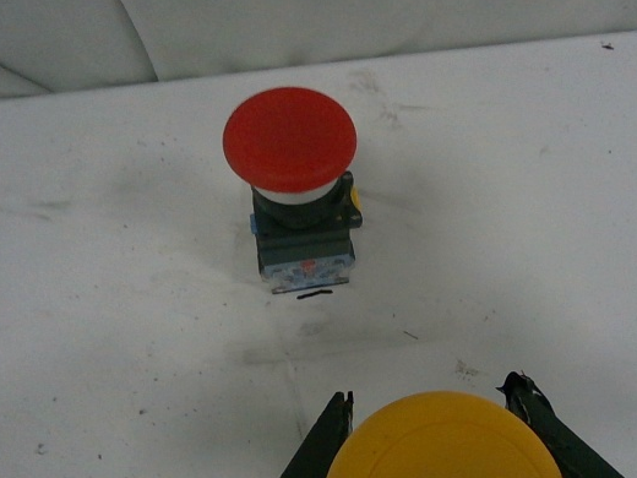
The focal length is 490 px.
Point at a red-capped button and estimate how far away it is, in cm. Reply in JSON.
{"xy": [290, 141], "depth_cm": 13.8}
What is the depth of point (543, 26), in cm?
26.2
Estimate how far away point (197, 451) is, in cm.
17.0
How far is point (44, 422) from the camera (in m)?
0.171
